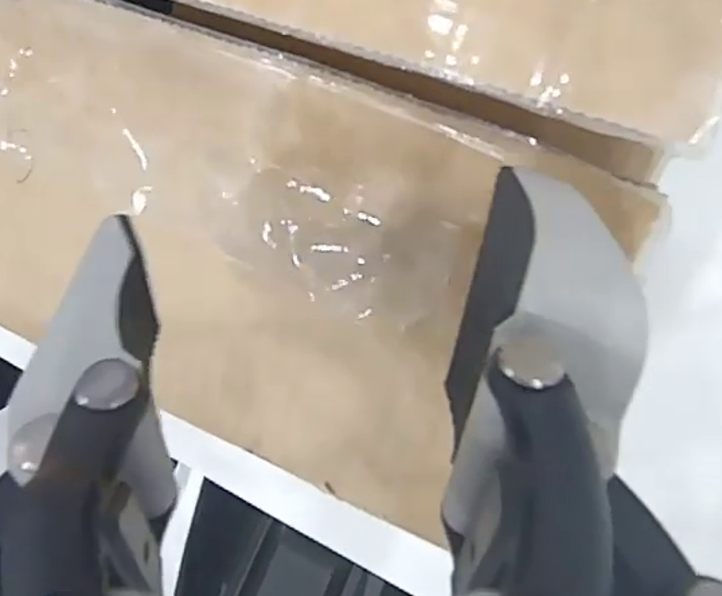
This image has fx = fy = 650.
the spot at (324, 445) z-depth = 0.19 m
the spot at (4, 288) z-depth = 0.20 m
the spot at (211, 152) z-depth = 0.15 m
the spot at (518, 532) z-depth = 0.07 m
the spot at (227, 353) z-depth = 0.18 m
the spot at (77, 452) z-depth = 0.08 m
